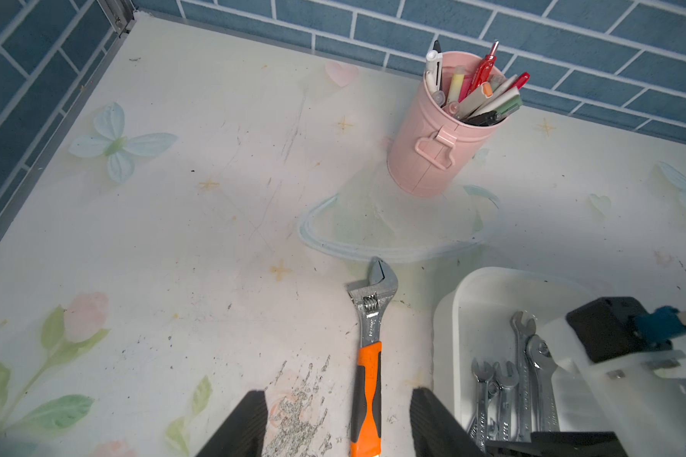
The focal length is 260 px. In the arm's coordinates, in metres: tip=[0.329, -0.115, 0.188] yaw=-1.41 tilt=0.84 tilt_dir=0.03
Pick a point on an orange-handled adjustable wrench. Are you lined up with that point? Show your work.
Orange-handled adjustable wrench: at (370, 359)
Where the gripper would land, going straight down: (312, 363)
Error right in the image: about 0.056 m
Error up in the image: about 0.004 m
Image right, in the arm's axes = (cos(yaw), sin(yaw)) = (cos(-1.41), sin(-1.41)) = (0.160, -0.987)
Image up, in the arm's axes = (-sin(yaw), cos(yaw)) = (0.987, 0.160)
Move = error right * image right + error up * image up = 0.056 * (0.160, -0.987) + 0.004 * (0.987, 0.160) = (0.013, -0.055) m
Target = tip + move = (0.329, -0.115) + (0.013, -0.055) = (0.342, -0.170) m
Length of the move = sqrt(0.013^2 + (-0.055)^2) = 0.057 m
Lined up (within 0.02 m)? 0.057 >= 0.02, so no
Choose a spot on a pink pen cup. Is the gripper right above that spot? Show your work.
Pink pen cup: at (436, 147)
Where the gripper would land, going straight down: (312, 363)
Error right in the image: about 0.117 m
Error up in the image: about 0.196 m
Image right, in the arm's axes = (cos(yaw), sin(yaw)) = (cos(-1.41), sin(-1.41)) = (0.160, -0.987)
Image up, in the arm's axes = (-sin(yaw), cos(yaw)) = (0.987, 0.160)
Move = error right * image right + error up * image up = 0.117 * (0.160, -0.987) + 0.196 * (0.987, 0.160) = (0.212, -0.084) m
Target = tip + move = (0.329, -0.115) + (0.212, -0.084) = (0.541, -0.199) m
Length of the move = sqrt(0.212^2 + (-0.084)^2) = 0.228 m
Lined up (within 0.02 m)? 0.228 >= 0.02, so no
